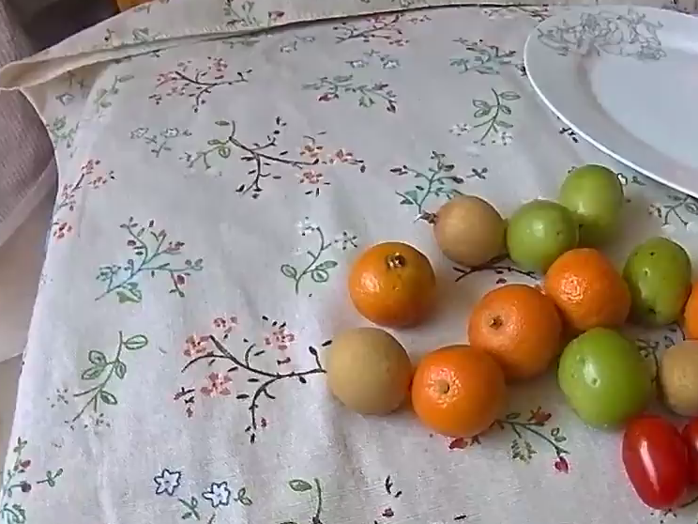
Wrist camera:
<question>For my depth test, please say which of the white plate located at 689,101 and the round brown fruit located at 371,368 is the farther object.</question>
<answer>white plate</answer>
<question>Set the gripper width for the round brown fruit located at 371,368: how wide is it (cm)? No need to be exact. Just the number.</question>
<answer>3</answer>
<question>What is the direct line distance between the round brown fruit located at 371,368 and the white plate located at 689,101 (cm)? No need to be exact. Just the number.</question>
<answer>25</answer>
